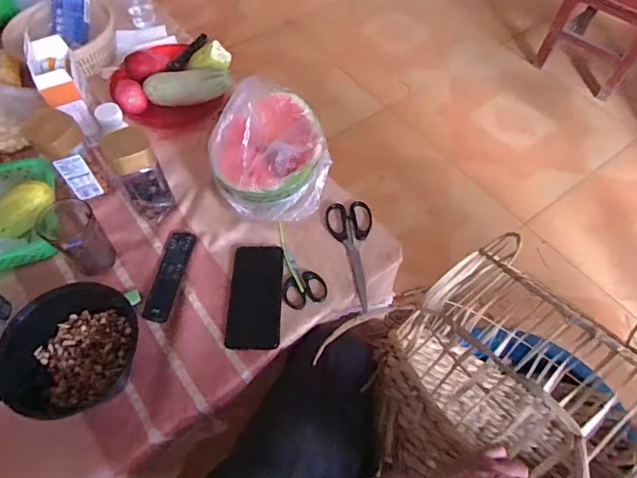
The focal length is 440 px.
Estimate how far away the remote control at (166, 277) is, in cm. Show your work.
Opposite edges: (185, 231), (152, 322)
True span parallel to the image plane ≈ 14.6 cm
Span in pixels = √((185 - 152)² + (322 - 231)²) = 97 px
Depth = focal length · true span / span in pixels = 440 · 14.6 / 97 = 66.2 cm
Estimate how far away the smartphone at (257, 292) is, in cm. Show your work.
Opposite edges: (258, 246), (251, 349)
True span parallel to the image plane ≈ 15.5 cm
Span in pixels = √((258 - 251)² + (349 - 246)²) = 103 px
Depth = focal length · true span / span in pixels = 440 · 15.5 / 103 = 66.2 cm
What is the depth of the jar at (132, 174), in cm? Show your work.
Opposite edges: (113, 130), (165, 215)
True span parallel to the image plane ≈ 15.3 cm
Span in pixels = √((165 - 113)² + (215 - 130)²) = 100 px
Depth = focal length · true span / span in pixels = 440 · 15.3 / 100 = 67.3 cm
